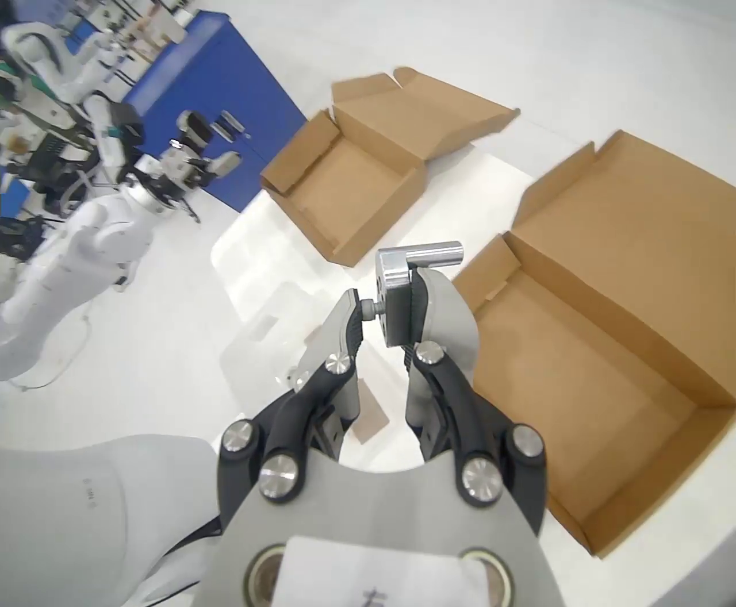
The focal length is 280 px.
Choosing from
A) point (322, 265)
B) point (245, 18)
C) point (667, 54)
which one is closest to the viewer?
point (322, 265)

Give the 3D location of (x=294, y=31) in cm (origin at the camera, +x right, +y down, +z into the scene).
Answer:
(-80.3, -241.9, 239.9)

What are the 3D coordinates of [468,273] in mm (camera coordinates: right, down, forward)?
(127, -24, 388)

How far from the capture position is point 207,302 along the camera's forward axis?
1735 millimetres

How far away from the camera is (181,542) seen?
1.192 feet

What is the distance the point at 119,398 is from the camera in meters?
1.759

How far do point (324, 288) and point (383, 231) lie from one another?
0.164 meters

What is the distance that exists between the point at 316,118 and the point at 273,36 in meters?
3.003

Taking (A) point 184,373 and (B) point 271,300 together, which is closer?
(B) point 271,300

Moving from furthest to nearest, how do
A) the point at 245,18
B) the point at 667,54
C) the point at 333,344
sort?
the point at 245,18, the point at 667,54, the point at 333,344

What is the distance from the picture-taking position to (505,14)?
1.511m

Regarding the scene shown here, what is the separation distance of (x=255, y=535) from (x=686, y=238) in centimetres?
51.6

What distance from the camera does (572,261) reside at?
13.54 inches

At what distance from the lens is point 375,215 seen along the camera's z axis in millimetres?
483

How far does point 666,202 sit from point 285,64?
291.7 centimetres

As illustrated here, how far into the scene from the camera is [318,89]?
197.1 cm

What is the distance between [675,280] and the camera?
1.021 feet

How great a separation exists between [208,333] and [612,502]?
1.895 metres

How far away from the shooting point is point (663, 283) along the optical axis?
0.312 m

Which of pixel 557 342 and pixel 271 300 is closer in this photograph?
pixel 557 342

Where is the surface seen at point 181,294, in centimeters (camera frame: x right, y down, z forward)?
(-139.3, 2.0, 184.9)

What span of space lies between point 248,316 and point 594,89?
1.698 m

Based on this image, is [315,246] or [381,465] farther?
[315,246]
